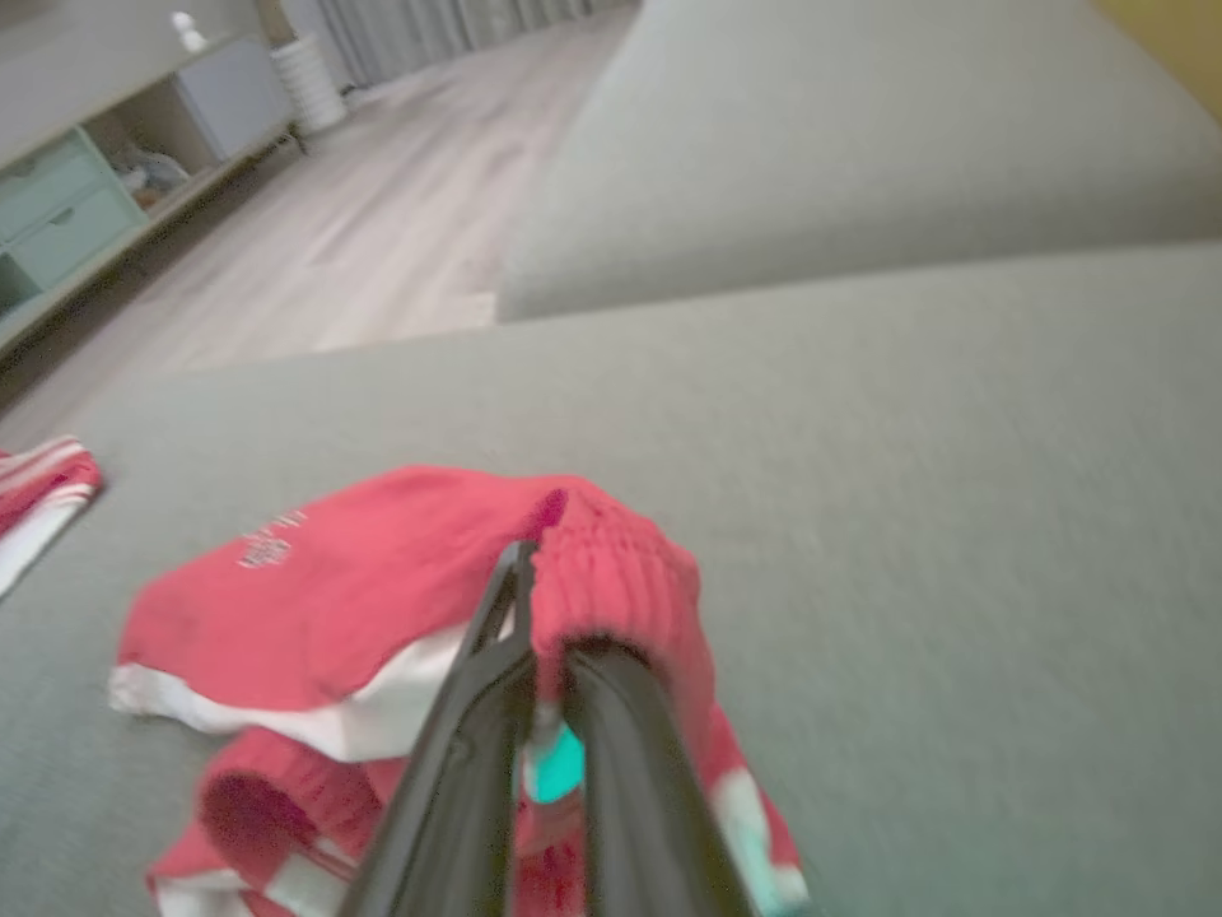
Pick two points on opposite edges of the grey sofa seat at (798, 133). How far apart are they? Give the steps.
True size ≈ 50.9 cm
Opposite edges: (551, 163), (1182, 89)
Size in pixels = √((1182 − 551)² + (163 − 89)²) = 635 px
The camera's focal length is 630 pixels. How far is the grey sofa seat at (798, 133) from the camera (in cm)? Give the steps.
Distance = focal length × true size / size in pixels = 630 × 50.9 / 635 = 50.5 cm
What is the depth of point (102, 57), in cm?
226.5
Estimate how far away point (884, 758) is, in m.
0.168
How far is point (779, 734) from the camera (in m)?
0.180
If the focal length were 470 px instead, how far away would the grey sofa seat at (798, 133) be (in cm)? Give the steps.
Distance = focal length × true size / size in pixels = 470 × 50.9 / 635 = 37.7 cm
